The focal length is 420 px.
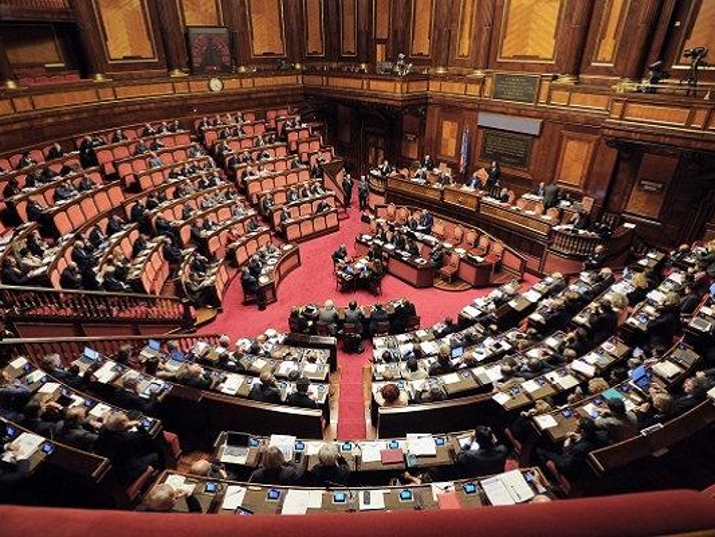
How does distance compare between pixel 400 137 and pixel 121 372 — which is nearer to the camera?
pixel 121 372

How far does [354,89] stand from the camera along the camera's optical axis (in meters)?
14.7

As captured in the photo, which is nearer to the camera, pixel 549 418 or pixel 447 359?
pixel 549 418

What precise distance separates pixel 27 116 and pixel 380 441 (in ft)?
37.5

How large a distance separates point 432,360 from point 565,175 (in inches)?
302

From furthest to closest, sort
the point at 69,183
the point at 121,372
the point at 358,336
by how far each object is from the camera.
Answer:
the point at 69,183 > the point at 358,336 > the point at 121,372

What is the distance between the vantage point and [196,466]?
3.88 meters

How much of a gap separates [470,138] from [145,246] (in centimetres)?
968

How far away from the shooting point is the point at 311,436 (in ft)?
16.7

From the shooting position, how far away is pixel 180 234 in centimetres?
968

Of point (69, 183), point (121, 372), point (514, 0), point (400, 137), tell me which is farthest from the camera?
point (400, 137)

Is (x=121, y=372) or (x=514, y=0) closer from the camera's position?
(x=121, y=372)

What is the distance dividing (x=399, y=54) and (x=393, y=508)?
14.3 m

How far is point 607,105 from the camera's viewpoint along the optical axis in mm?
9799

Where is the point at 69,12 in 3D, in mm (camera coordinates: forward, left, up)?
(11894, 8164, 7230)

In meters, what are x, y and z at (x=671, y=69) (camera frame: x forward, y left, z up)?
(9.19, -6.85, 4.35)

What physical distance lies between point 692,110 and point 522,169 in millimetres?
4576

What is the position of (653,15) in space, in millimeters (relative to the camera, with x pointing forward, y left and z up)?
(8996, -6331, 5399)

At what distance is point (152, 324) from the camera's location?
7318 mm

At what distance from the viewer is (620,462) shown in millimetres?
3810

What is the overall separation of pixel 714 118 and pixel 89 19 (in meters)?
15.6

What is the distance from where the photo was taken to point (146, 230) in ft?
31.9

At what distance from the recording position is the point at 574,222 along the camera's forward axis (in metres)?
9.77
